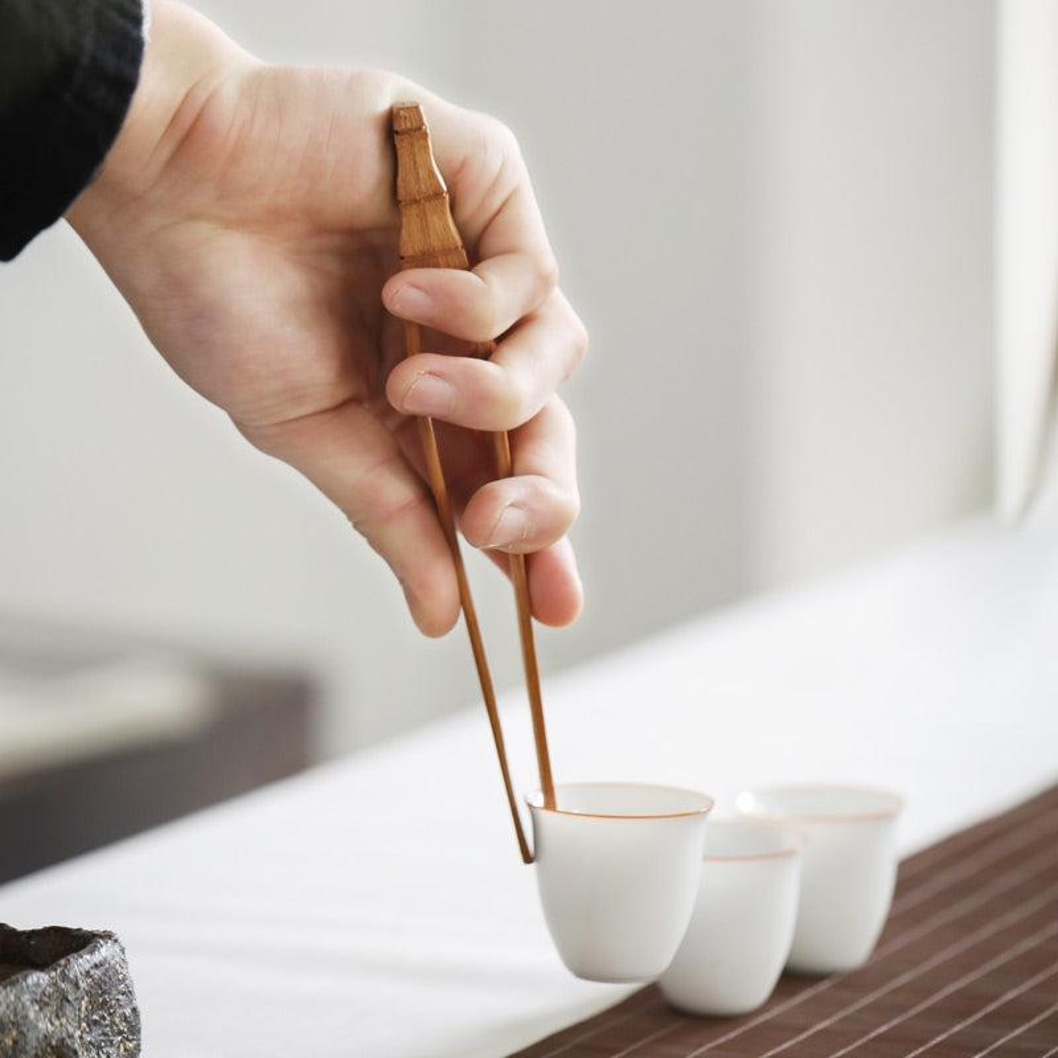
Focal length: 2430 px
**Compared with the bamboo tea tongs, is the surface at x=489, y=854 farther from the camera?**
Yes.

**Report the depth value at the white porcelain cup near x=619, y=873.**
541 millimetres.

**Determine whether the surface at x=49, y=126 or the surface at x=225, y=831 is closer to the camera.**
The surface at x=49, y=126.

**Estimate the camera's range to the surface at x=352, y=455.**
614 millimetres.

